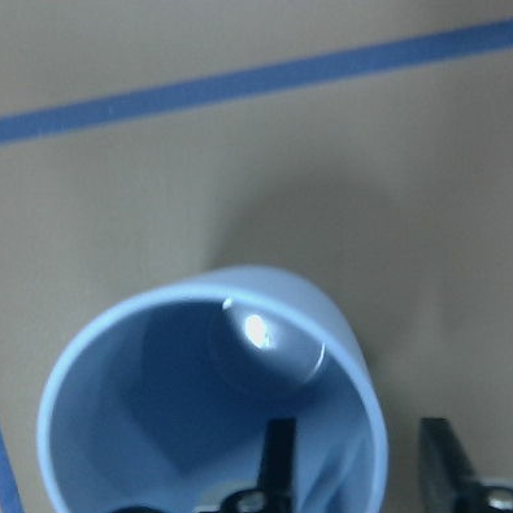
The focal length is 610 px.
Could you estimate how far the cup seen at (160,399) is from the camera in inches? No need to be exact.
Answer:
8 inches
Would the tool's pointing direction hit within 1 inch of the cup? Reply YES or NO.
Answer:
NO
